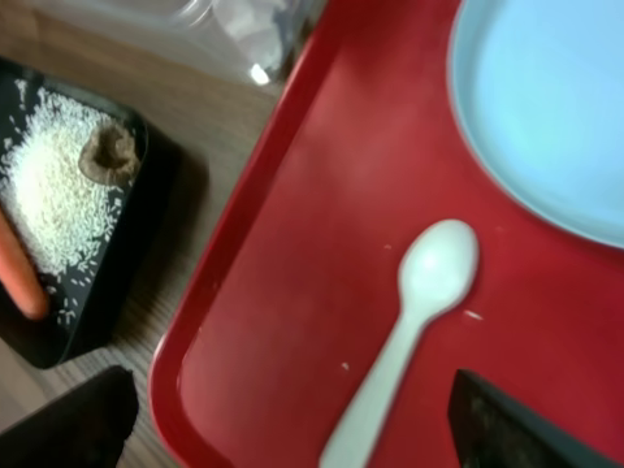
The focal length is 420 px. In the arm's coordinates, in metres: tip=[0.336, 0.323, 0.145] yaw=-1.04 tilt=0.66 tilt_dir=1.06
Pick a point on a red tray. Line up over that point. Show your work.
Red tray: at (585, 339)
Spot straight below the gripper: (386, 330)
Error right in the image ≈ 0.093 m
Error up in the image ≈ 0.000 m
Image right, in the arm's axes = (cos(yaw), sin(yaw)) = (cos(-1.04), sin(-1.04)) = (0.506, -0.862)
Image up, in the arm's axes = (-sin(yaw), cos(yaw)) = (0.862, 0.506)
Move = error right × image right + error up × image up = 0.093 × (0.506, -0.862) + 0.000 × (0.862, 0.506) = (0.047, -0.080) m
Goal = tip + move = (0.336, 0.323) + (0.047, -0.080) = (0.383, 0.243) m
Distance to move = √(0.047² + (-0.080)²) = 0.093 m
Lined up before moving (within 0.02 m)? 0.093 ≥ 0.02, so no
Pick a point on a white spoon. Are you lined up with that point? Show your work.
White spoon: at (438, 267)
Spot straight below the gripper: (386, 330)
Error right in the image ≈ 0.029 m
Error up in the image ≈ 0.034 m
Image right, in the arm's axes = (cos(yaw), sin(yaw)) = (cos(-1.04), sin(-1.04)) = (0.506, -0.862)
Image up, in the arm's axes = (-sin(yaw), cos(yaw)) = (0.862, 0.506)
Move = error right × image right + error up × image up = 0.029 × (0.506, -0.862) + 0.034 × (0.862, 0.506) = (0.044, -0.008) m
Goal = tip + move = (0.336, 0.323) + (0.044, -0.008) = (0.380, 0.315) m
Distance to move = √(0.044² + (-0.008)²) = 0.045 m
Lined up (within 0.02 m)? 0.045 ≥ 0.02, so no
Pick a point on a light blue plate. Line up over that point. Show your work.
Light blue plate: at (580, 72)
Spot straight below the gripper: (386, 330)
Error right in the image ≈ 0.099 m
Error up in the image ≈ 0.131 m
Image right, in the arm's axes = (cos(yaw), sin(yaw)) = (cos(-1.04), sin(-1.04)) = (0.506, -0.862)
Image up, in the arm's axes = (-sin(yaw), cos(yaw)) = (0.862, 0.506)
Move = error right × image right + error up × image up = 0.099 × (0.506, -0.862) + 0.131 × (0.862, 0.506) = (0.163, -0.019) m
Goal = tip + move = (0.336, 0.323) + (0.163, -0.019) = (0.499, 0.304) m
Distance to move = √(0.163² + (-0.019)²) = 0.164 m
Lined up before moving (within 0.02 m)? 0.164 ≥ 0.02, so no
